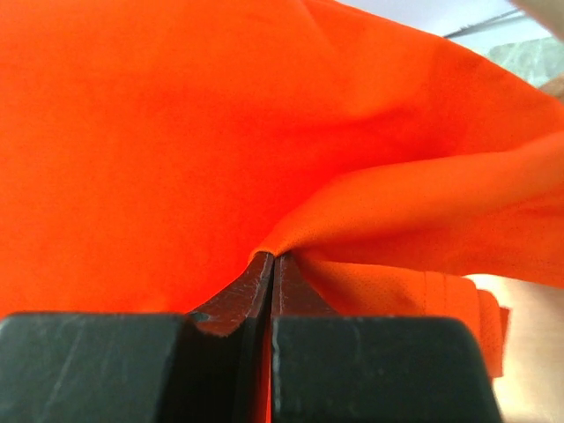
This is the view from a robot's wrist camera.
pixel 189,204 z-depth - 185 millimetres.
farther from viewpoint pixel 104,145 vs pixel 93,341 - Pixel 104,145.
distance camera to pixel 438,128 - 197 millimetres.
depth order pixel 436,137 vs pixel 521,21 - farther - Pixel 521,21.
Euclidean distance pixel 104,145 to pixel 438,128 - 182 millimetres.
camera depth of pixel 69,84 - 174 millimetres.
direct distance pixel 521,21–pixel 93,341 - 429 millimetres.
